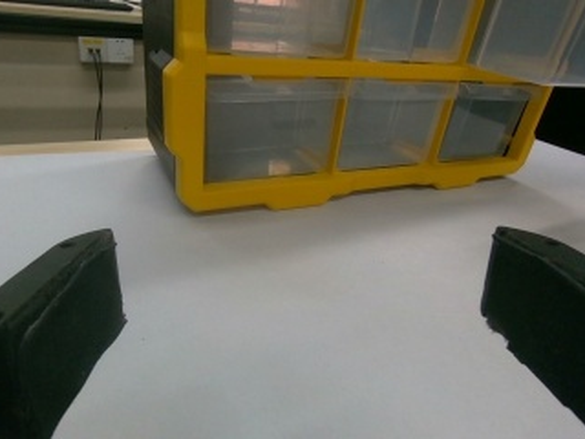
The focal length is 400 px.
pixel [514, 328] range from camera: 86 millimetres
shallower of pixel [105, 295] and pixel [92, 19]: pixel [105, 295]
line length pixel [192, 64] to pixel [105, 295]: 205 millimetres
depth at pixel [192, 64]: 251 millimetres
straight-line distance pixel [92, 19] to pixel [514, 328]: 1546 millimetres
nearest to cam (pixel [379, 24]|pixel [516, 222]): pixel [379, 24]
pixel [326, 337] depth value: 219 millimetres
